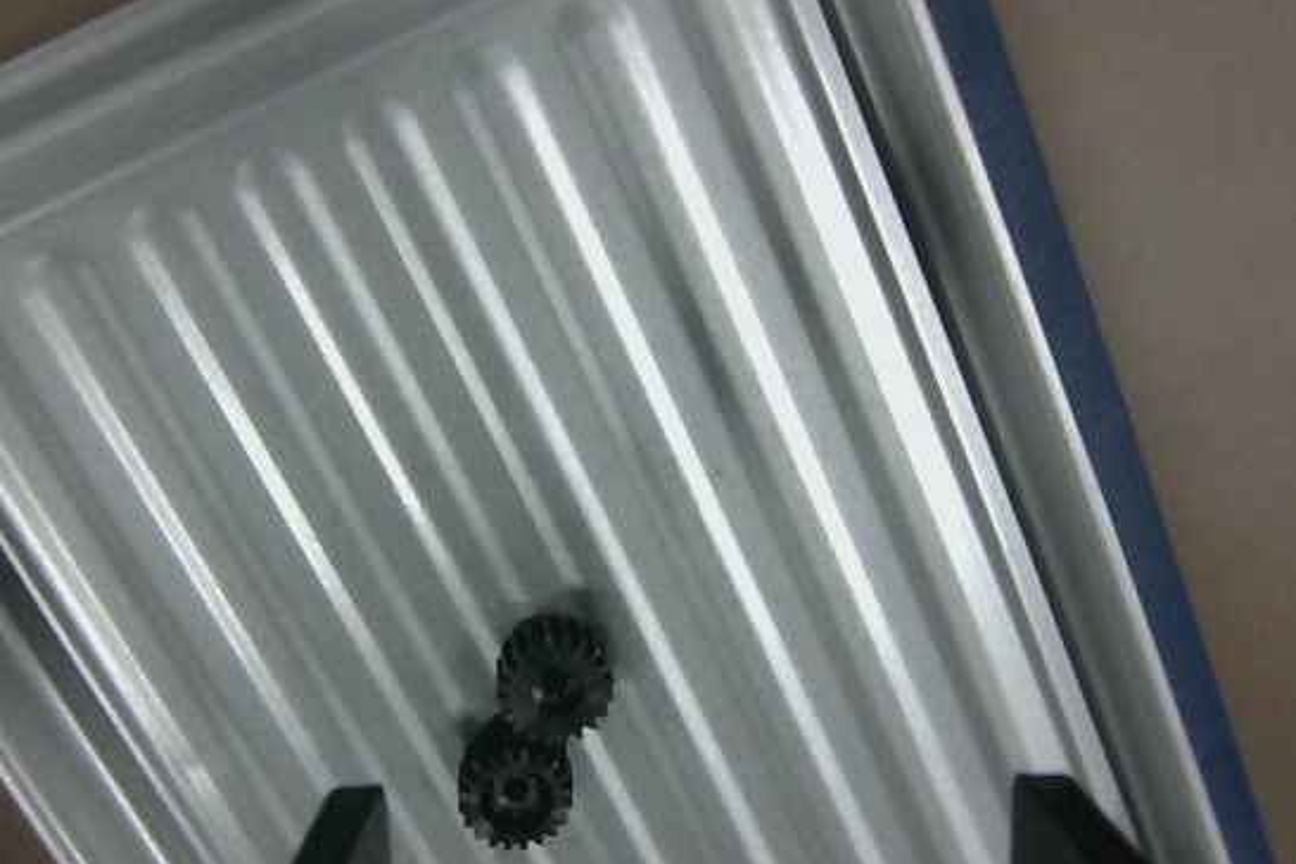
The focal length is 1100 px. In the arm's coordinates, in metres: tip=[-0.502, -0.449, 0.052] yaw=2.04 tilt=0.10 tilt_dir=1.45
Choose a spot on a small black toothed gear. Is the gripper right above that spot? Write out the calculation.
Small black toothed gear: at (551, 663)
Where the gripper would land: (653, 675)
Error right in the image ≈ -0.019 m
Error up in the image ≈ 0.006 m
Image right, in the arm's axes = (cos(yaw), sin(yaw)) = (cos(2.04), sin(2.04)) = (-0.452, 0.892)
Image up, in the arm's axes = (-sin(yaw), cos(yaw)) = (-0.892, -0.452)
Move = error right * image right + error up * image up = -0.019 * (-0.452, 0.892) + 0.006 * (-0.892, -0.452) = (0.003, -0.020) m
New position = tip + move = (-0.502, -0.449) + (0.003, -0.020) = (-0.499, -0.469) m
Length of the move = sqrt(0.003^2 + (-0.020)^2) = 0.02022 m
Lined up (within 0.02 m)? 0.02022 >= 0.02, so no
